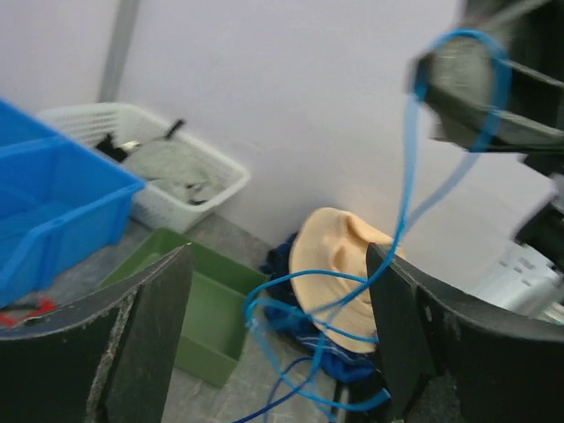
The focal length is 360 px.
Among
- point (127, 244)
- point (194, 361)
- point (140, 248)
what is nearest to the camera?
point (194, 361)

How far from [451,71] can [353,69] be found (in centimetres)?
59.7

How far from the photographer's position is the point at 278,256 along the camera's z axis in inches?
26.42

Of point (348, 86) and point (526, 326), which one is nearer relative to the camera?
point (526, 326)

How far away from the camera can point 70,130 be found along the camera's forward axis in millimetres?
686

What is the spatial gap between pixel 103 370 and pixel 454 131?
0.530ft

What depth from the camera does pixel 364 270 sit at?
1.998 feet

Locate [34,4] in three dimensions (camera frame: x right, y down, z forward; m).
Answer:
(-0.408, -0.342, 0.585)

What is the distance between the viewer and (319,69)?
2.266 feet

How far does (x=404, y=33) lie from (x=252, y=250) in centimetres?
49.9

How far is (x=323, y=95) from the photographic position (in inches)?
27.78

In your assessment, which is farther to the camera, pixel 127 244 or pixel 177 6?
pixel 177 6

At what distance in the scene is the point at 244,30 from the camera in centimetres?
70.7

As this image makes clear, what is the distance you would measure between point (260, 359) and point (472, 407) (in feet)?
1.626

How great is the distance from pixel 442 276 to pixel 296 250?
336 mm

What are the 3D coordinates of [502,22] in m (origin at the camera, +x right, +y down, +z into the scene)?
(0.086, -0.074, 0.138)

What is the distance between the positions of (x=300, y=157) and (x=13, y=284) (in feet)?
1.749

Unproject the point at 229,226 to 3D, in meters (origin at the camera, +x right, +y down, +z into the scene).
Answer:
(-0.114, 0.032, 0.786)

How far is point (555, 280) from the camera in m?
0.460

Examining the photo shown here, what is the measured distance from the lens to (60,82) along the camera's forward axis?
709 mm

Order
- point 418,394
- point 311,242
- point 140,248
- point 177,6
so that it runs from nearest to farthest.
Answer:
point 418,394 < point 140,248 < point 311,242 < point 177,6

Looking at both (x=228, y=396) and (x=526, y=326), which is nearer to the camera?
(x=526, y=326)

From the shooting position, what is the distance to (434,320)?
0.271ft
